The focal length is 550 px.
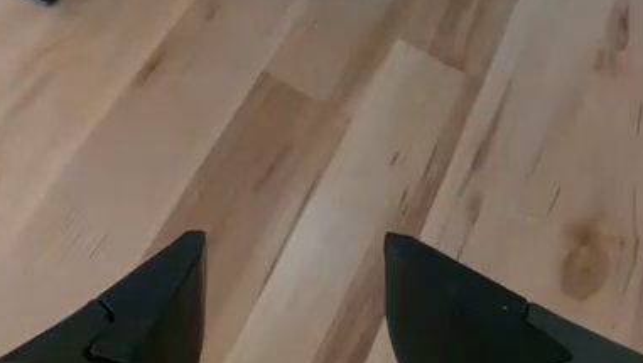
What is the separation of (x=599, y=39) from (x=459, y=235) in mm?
133

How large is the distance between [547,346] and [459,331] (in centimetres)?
1.3

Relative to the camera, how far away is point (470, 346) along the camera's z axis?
2.99 inches

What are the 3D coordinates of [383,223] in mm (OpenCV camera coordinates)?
(24, 16, 221)

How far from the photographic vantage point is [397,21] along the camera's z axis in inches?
10.16

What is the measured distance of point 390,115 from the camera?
23.9cm

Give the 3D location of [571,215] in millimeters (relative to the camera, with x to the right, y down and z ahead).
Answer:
(103, 14, 242)

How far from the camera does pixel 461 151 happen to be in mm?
241

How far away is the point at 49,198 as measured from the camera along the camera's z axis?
0.192 m

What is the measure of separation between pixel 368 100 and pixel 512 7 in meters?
0.096

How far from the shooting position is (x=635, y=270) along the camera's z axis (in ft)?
0.785

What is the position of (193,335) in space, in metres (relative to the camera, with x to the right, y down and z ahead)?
(-0.022, 0.026, 0.090)

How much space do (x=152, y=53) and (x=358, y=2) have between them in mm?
99

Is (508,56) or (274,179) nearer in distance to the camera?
(274,179)

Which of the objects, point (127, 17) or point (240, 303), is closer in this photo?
point (240, 303)

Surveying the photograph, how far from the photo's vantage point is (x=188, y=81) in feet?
0.729

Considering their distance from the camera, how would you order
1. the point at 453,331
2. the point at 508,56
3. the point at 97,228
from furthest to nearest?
the point at 508,56, the point at 97,228, the point at 453,331

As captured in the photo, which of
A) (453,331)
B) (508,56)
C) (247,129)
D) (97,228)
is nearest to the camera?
(453,331)

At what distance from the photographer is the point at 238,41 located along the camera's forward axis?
234 millimetres

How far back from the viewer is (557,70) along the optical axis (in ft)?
0.881

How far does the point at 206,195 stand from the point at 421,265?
0.131m

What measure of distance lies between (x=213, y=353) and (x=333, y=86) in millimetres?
120

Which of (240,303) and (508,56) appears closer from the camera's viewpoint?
(240,303)
